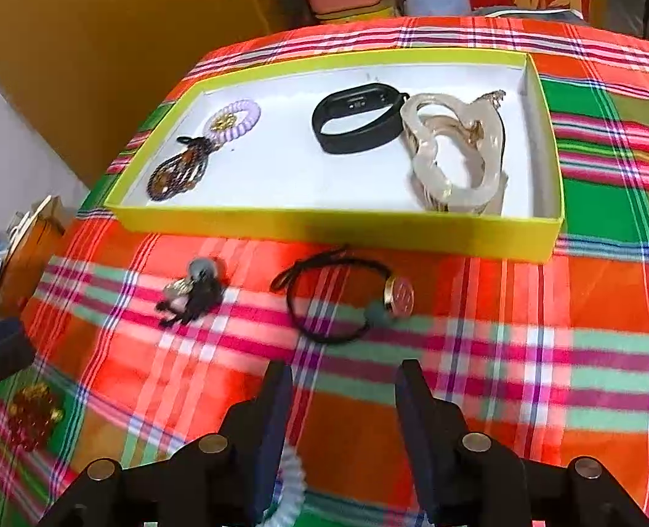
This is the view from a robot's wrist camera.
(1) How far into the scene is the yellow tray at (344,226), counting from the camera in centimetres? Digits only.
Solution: 18.0
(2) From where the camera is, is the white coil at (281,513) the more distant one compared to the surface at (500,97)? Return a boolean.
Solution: false
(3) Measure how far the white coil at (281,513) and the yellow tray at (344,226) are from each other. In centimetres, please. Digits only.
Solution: 13.1
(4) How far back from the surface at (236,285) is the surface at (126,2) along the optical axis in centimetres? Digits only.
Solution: 36.6
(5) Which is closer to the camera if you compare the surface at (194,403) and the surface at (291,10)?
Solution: surface at (194,403)
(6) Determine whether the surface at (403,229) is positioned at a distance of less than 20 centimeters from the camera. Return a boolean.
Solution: true
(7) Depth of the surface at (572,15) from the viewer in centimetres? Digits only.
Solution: 64.0
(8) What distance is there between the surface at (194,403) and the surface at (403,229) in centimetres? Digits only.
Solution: 13.2
